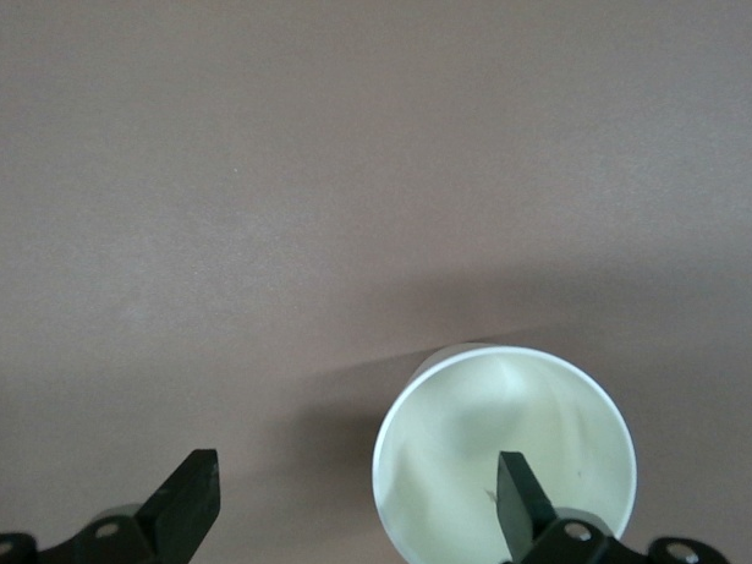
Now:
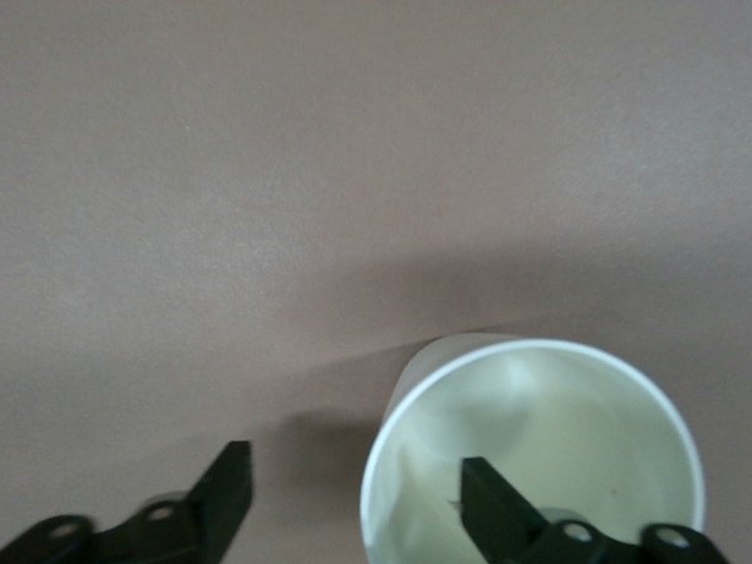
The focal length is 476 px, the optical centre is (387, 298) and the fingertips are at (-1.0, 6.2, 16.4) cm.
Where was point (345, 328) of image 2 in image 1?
[365, 337]
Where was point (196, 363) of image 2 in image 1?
[240, 367]
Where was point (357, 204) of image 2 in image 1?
[377, 234]
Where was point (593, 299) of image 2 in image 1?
[576, 314]
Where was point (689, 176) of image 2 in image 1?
[656, 211]
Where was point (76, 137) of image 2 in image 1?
[145, 178]
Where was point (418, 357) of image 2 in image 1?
[427, 362]
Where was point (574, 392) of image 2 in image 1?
[549, 396]
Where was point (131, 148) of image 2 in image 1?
[190, 187]
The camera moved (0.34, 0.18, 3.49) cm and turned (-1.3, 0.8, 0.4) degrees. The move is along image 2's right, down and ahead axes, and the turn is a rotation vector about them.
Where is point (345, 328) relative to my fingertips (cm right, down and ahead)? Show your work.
Match in image 1: (365, 337)
Lens distortion: small, but the point shifts too little to triangulate reliably
Depth by eye ≈ 18.6 cm
Right of the camera = (x - centre x) × depth / focal length = (345 - 387) × 18.6 / 476 = -1.6 cm
Down from the camera = (y - centre y) × depth / focal length = (328 - 298) × 18.6 / 476 = 1.2 cm
From the fingertips = (right, down, depth) - fingertips = (-1.6, 1.2, 18.6) - (-1.0, 6.2, 16.4) = (-0.6, -5.0, 2.2) cm
If I closed now, would that point be between the fingertips? no
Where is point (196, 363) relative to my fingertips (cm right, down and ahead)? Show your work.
Match in image 1: (240, 367)
Lens distortion: small
With the camera's turn undone = (240, 367) rotated by (1.3, -0.8, -0.4) degrees = (234, 357)
Parallax in x = 234 - 196 = 38 px
Pixels from centre = 234 - 387 = -153 px
Depth = (focal length × move right - pixels from centre × move ahead) / parallax = (476 × 0.34 - (-153) × 3.49) / 38 = (161.84 - (-533.97)) / 38 = 695.81 / 38 = 18.3 cm
Right of the camera = (x - centre x) × depth / focal length = (196 - 387) × 18.3 / 476 = -7.3 cm
Down from the camera = (y - centre y) × depth / focal length = (363 - 298) × 18.3 / 476 = 2.5 cm
From the fingertips = (right, down, depth) - fingertips = (-7.3, 2.5, 18.3) - (-1.0, 6.2, 16.4) = (-6.3, -3.7, 1.9) cm
If I closed now, would that point be between the fingertips? no
